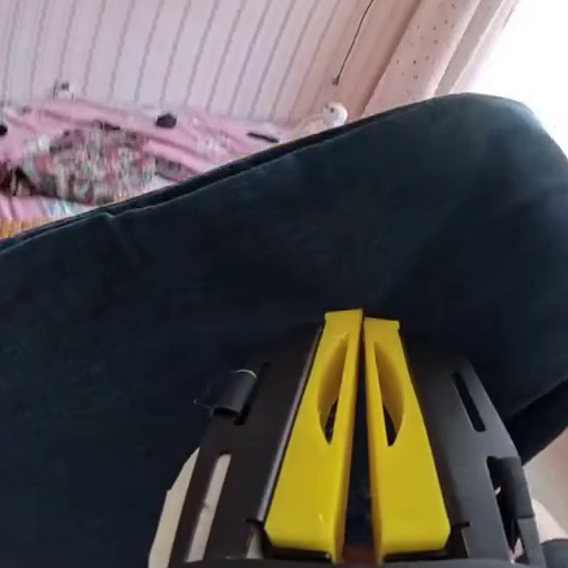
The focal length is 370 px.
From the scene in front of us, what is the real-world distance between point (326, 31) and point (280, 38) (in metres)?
0.277

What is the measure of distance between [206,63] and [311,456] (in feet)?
6.364

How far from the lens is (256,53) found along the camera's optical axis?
5.540 feet

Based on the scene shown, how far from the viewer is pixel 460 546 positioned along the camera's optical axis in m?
0.050

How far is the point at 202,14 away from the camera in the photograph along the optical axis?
1451 millimetres

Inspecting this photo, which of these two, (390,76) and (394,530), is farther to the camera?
(390,76)

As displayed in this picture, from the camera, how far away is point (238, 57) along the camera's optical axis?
65.55 inches

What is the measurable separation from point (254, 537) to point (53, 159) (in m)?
0.972

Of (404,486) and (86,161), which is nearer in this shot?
(404,486)

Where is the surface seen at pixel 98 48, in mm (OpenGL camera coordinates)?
(-857, 1009, -1339)

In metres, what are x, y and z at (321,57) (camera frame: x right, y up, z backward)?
(0.153, 1.260, -1.837)

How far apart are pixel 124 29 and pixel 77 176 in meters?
1.051

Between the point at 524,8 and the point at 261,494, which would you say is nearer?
the point at 261,494

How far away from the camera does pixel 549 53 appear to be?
131.0 cm

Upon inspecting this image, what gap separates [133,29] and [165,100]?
1.259 ft

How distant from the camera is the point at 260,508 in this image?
2.47 inches

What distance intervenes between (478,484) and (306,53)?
7.091 ft

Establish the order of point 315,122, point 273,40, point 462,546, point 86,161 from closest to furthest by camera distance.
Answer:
point 462,546 < point 86,161 < point 315,122 < point 273,40

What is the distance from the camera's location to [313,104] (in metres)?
2.004

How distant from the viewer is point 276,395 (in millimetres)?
88

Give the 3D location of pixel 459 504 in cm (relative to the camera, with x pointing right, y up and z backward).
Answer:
(3.2, -4.3, -5.6)

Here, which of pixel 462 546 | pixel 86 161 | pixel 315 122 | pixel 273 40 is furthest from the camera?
pixel 273 40

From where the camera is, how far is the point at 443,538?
5.2cm
